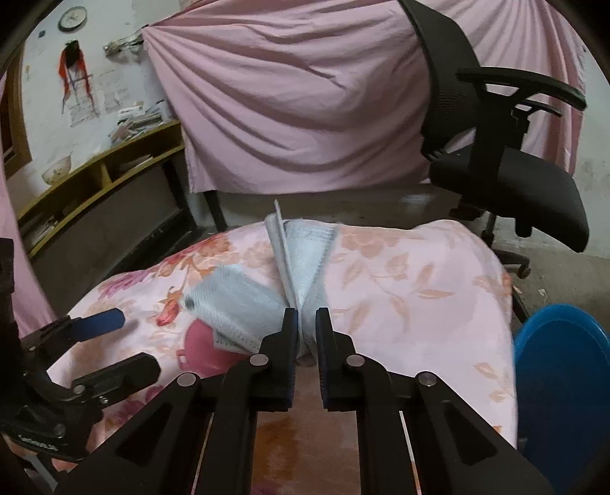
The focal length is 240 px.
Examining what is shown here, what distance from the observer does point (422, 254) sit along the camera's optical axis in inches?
6.85

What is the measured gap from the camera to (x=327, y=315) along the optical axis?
0.11 metres

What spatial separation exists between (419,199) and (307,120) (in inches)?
22.25

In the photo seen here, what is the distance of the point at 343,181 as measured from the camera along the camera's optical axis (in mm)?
900

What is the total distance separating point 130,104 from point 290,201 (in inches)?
40.83

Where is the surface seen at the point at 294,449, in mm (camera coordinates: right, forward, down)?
(-4, 95, 107)

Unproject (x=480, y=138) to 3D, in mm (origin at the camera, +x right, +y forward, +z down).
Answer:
(286, 261, -186)

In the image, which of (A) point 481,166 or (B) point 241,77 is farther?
(B) point 241,77

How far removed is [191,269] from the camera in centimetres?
23.5

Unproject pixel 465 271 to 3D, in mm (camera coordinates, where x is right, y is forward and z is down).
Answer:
(127, 151, 14)

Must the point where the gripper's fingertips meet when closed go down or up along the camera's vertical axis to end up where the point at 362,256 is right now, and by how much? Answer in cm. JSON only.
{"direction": "up", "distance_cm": 3.4}

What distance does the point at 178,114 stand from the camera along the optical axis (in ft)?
2.78

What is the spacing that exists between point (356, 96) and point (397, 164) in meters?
0.30

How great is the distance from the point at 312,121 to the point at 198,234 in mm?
997

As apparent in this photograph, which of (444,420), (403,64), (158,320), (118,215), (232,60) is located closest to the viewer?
(444,420)

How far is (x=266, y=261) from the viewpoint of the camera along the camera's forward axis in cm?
22.1

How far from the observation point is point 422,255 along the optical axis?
0.570 ft

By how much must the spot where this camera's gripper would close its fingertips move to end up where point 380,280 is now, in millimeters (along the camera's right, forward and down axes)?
(59, 44, -16)

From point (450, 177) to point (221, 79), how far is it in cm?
92.8

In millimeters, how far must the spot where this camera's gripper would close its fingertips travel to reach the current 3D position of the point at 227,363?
58

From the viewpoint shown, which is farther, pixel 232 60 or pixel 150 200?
pixel 150 200

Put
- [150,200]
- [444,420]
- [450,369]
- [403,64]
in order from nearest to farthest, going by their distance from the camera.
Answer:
[444,420] → [450,369] → [403,64] → [150,200]

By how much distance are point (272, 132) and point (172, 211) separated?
0.90 metres

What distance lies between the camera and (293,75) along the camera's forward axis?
2.240ft

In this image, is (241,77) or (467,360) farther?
(241,77)

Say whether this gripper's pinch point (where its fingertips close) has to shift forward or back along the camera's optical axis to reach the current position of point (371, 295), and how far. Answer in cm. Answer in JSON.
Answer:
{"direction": "forward", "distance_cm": 3.8}

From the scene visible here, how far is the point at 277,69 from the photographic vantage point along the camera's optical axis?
68.0 centimetres
